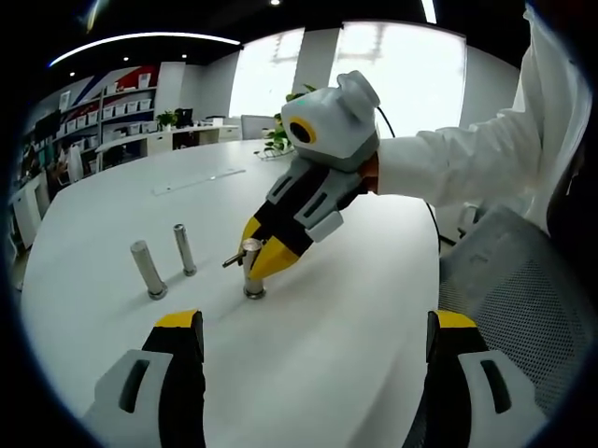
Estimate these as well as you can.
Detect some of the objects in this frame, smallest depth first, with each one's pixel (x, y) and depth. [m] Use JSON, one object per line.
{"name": "gray mesh chair", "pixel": [252, 127], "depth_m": 1.537}
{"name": "green potted plant", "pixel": [166, 119], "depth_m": 2.095}

